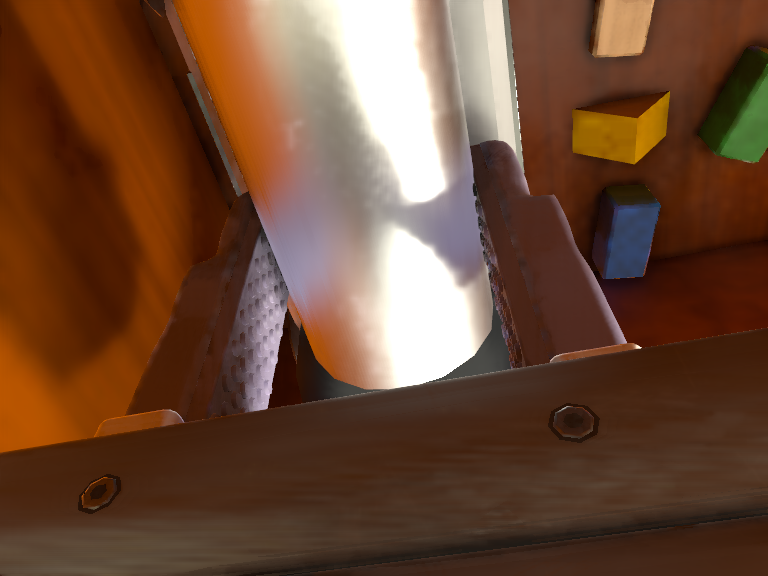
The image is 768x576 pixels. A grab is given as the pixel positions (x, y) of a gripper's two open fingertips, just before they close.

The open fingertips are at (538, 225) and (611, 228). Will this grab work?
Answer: No

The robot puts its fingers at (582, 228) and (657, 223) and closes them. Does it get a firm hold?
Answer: Yes

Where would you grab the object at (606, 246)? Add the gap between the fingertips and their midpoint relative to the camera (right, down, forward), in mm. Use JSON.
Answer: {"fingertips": [[564, 232], [674, 214]], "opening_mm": 76, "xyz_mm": [166, -45, 426]}

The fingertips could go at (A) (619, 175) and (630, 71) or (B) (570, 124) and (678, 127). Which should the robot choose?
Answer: A

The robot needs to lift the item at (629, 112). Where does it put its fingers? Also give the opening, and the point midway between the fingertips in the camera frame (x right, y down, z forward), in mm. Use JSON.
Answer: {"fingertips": [[621, 164], [625, 85]], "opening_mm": 53, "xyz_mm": [151, -102, 383]}

